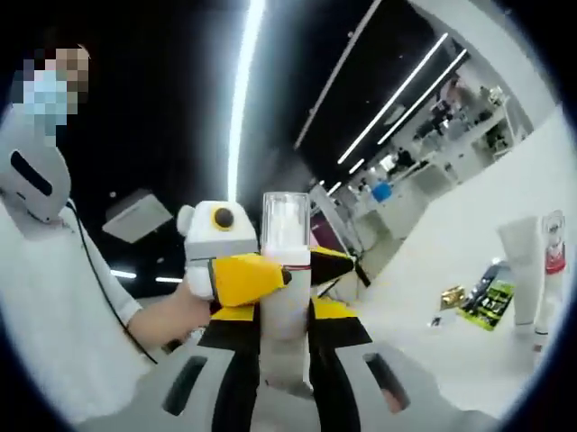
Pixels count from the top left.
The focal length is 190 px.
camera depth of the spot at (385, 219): 280 cm.
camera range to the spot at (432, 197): 165 cm.
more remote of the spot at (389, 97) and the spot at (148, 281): The spot at (148, 281).
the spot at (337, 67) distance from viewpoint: 210 cm.
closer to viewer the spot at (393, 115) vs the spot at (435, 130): The spot at (435, 130).
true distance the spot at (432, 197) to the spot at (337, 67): 221 cm.
